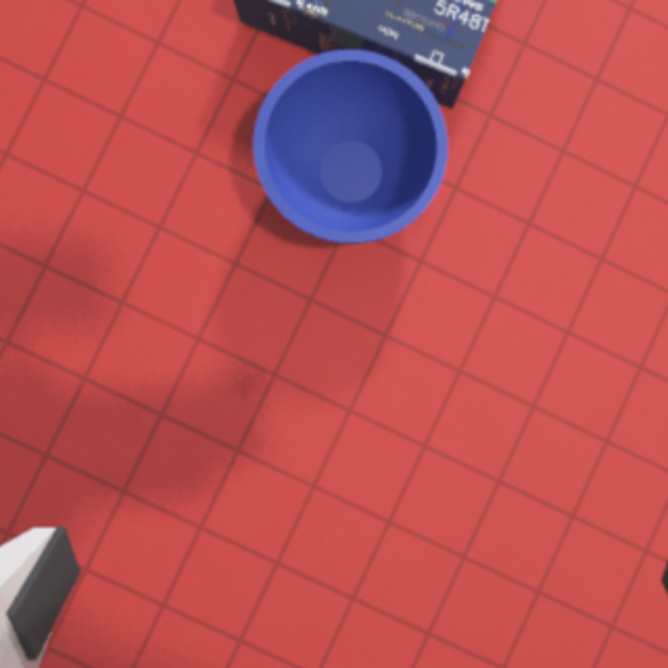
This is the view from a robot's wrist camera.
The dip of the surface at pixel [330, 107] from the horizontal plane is 52°.
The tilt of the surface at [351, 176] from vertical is 90°.
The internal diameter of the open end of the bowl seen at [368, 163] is 3.0in.
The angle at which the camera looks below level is 88°.
